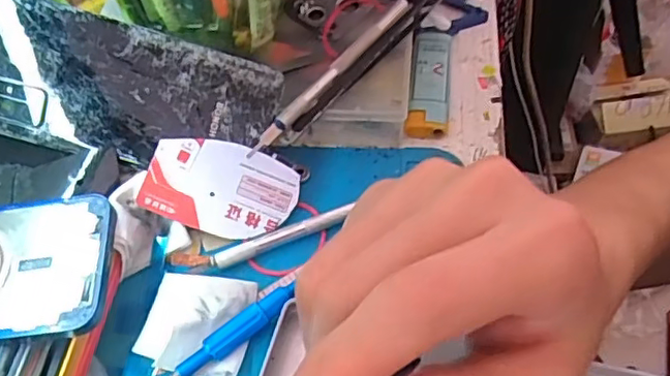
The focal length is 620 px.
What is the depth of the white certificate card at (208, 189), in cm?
31.5
